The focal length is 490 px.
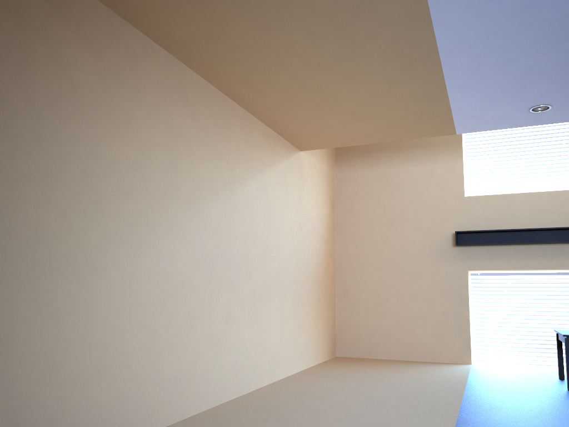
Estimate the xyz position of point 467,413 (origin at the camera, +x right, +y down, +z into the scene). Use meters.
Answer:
(1.61, 1.65, 4.34)

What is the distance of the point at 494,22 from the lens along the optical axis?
3.62 m

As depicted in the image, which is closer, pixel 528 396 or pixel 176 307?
pixel 176 307

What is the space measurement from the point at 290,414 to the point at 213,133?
8.77 ft

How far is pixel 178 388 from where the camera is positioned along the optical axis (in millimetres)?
4044

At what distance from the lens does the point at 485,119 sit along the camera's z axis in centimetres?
564

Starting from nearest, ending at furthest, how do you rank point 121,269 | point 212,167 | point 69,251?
point 69,251, point 121,269, point 212,167

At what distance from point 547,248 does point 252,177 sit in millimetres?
4543

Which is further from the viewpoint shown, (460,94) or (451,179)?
(451,179)

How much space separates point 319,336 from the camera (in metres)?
7.39

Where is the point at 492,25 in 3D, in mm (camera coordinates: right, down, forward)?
(1547, -1491, 3662)

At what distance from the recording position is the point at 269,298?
578cm

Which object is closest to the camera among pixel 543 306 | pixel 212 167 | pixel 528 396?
pixel 212 167

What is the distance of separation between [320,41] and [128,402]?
307 cm

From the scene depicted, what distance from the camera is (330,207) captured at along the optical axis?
323 inches

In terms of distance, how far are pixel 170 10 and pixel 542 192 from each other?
602cm

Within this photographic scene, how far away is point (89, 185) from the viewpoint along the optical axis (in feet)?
10.6

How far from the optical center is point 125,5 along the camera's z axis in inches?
135

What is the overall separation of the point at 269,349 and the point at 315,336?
5.31 feet

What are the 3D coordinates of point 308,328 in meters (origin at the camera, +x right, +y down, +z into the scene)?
(0.33, 1.44, 6.94)

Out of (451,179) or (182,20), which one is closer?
(182,20)

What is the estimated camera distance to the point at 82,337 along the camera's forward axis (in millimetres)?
3121

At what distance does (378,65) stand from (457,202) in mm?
3989
